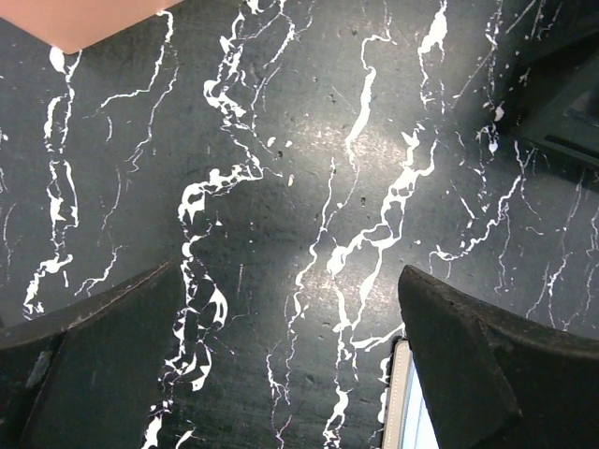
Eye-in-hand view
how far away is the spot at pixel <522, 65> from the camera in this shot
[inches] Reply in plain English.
It's 9.5 in away.

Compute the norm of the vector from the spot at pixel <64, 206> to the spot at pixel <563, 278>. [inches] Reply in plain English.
I get 13.9 in.

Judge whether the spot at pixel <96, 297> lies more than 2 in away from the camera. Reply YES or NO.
YES.

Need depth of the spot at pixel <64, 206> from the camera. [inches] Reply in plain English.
Somewhere near 9.6 in.

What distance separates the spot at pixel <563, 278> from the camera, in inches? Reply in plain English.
It's 10.3 in away.

